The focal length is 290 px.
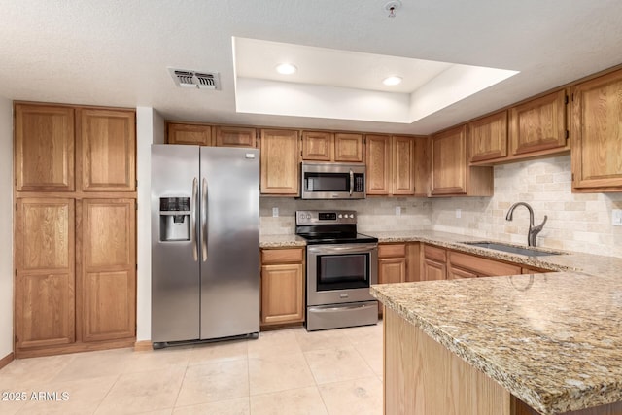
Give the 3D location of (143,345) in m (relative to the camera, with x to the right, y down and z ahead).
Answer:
(-1.46, 1.20, 2.56)

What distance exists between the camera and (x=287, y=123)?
3100mm

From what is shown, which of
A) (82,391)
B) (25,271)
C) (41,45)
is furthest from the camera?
(25,271)

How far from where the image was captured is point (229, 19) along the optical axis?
1376 mm

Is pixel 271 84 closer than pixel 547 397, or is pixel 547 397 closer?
pixel 547 397

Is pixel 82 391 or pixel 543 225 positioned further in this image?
pixel 543 225

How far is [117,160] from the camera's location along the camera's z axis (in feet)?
8.50

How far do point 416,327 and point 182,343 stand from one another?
7.88 feet

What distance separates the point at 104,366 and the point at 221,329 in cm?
89

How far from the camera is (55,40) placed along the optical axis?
5.05ft

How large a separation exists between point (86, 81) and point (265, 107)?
135 centimetres

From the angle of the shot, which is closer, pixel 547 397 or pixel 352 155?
pixel 547 397

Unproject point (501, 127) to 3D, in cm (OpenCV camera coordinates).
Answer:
(170, -71, 263)

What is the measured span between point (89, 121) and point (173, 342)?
6.79 feet

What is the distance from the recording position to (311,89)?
2906 millimetres

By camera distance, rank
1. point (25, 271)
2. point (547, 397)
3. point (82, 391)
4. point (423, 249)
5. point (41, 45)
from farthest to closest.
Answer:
point (423, 249), point (25, 271), point (82, 391), point (41, 45), point (547, 397)

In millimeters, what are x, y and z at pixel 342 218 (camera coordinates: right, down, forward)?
(391, 132, 3637)

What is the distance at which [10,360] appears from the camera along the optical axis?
2.37 m

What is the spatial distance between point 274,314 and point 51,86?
2.59 m

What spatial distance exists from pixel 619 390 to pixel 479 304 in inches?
16.8

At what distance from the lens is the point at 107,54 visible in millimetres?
1693

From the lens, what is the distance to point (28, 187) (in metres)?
2.44

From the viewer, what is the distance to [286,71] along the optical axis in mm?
2596
